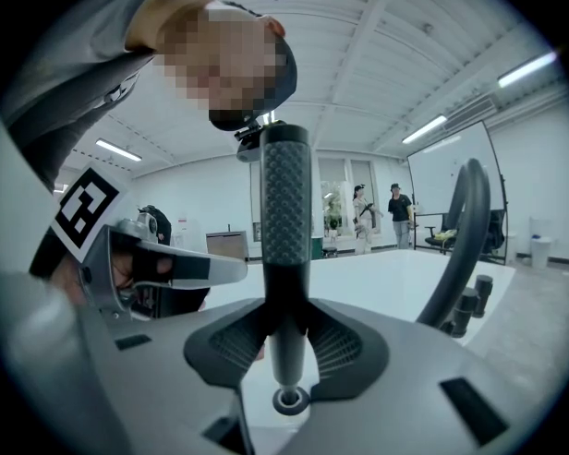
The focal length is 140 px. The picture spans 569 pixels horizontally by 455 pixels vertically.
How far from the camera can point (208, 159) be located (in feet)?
10.37

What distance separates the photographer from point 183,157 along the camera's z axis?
2985 millimetres

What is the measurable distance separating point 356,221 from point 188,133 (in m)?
3.92

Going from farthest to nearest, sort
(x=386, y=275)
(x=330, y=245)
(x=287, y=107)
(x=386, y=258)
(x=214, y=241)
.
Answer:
(x=330, y=245), (x=214, y=241), (x=287, y=107), (x=386, y=258), (x=386, y=275)

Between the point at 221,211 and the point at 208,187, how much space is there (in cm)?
71.3

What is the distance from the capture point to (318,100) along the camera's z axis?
1.81 metres

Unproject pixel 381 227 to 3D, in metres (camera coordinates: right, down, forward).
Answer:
(2.632, -0.001, 3.323)

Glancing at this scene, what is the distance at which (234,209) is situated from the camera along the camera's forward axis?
3.28 m

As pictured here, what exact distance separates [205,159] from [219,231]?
6.331 ft

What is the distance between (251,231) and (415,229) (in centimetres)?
319.5

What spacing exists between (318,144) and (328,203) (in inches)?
59.06

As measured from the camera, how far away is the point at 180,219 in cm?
283.6

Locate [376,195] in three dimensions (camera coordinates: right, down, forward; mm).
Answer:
(2519, -895, 3336)

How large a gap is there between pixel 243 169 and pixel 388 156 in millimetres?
4065

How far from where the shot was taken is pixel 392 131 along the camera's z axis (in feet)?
7.41

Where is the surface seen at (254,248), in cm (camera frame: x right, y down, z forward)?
(-73.6, 52.0, 334.2)

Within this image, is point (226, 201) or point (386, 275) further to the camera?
point (226, 201)

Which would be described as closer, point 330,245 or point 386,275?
point 386,275

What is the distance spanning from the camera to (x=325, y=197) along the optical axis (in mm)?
3482

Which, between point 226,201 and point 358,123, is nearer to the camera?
point 358,123

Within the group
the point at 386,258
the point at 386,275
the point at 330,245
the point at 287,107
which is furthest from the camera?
the point at 330,245

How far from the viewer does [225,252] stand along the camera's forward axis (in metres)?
2.73

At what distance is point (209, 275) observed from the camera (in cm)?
11.0
